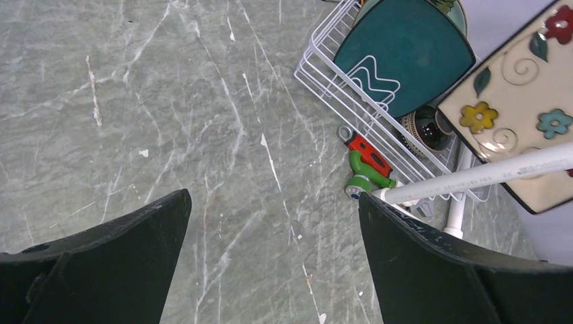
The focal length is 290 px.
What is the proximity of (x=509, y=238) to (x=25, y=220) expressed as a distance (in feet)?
2.930

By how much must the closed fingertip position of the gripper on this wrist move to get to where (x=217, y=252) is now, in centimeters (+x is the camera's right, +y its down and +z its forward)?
(-8.8, 10.5, 25.5)

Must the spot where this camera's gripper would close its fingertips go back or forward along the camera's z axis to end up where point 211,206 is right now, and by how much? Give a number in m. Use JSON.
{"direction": "forward", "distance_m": 0.268}

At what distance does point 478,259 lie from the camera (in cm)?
6.8

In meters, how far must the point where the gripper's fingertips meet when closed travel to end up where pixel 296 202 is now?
0.328

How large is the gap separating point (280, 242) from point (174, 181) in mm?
180

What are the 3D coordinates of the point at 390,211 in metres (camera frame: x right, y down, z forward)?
(0.040, 0.018, 0.111)

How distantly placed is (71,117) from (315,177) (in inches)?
14.27

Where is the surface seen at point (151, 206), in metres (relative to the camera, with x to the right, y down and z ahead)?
(-0.054, 0.017, 0.116)

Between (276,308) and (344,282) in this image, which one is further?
(344,282)

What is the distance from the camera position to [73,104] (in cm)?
37.9

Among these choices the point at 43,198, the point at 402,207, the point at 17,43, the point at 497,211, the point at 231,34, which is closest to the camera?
the point at 43,198

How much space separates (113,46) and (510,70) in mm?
564

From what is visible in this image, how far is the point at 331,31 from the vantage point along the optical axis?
0.603 metres

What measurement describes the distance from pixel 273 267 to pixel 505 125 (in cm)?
39.4

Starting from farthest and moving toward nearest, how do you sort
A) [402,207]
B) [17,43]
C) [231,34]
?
1. [402,207]
2. [231,34]
3. [17,43]

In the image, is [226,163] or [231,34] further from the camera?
[231,34]

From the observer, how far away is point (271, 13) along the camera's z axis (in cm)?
55.6

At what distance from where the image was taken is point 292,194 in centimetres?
47.4

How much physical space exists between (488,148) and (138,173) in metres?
0.502

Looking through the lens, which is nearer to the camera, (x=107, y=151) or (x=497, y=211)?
(x=107, y=151)

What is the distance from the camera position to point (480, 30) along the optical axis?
72.0 cm

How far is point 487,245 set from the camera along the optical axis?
634 mm

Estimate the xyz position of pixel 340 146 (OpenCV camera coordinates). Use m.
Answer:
(0.102, -0.033, 0.540)

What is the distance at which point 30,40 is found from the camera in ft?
1.240

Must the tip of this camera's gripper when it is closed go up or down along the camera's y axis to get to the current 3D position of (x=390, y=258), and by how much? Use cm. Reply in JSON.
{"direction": "down", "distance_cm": 1.7}

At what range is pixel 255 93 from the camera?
49.5 cm
